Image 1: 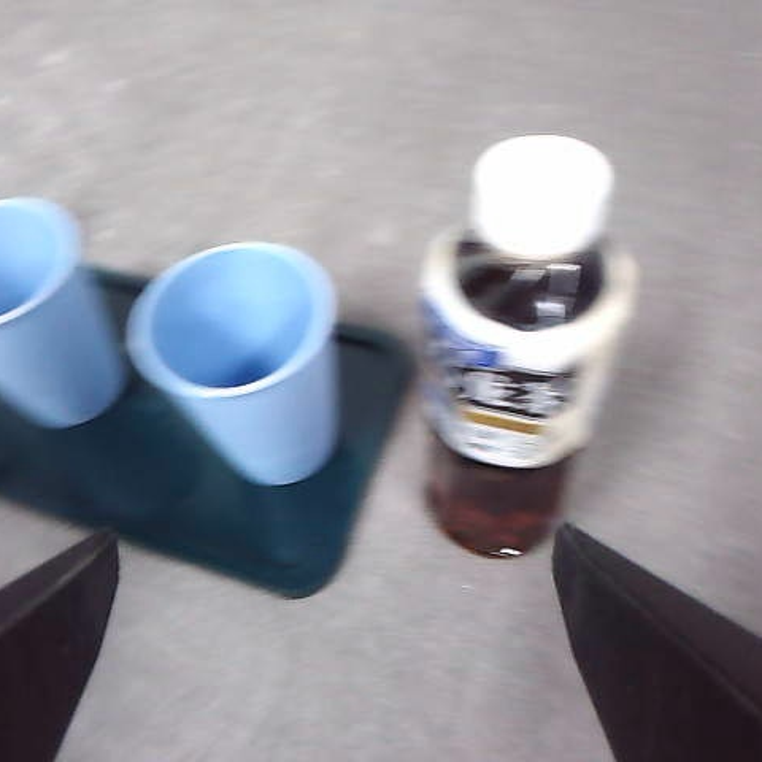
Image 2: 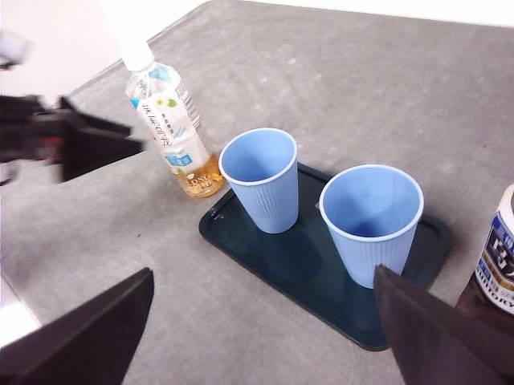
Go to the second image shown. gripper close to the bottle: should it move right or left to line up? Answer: left
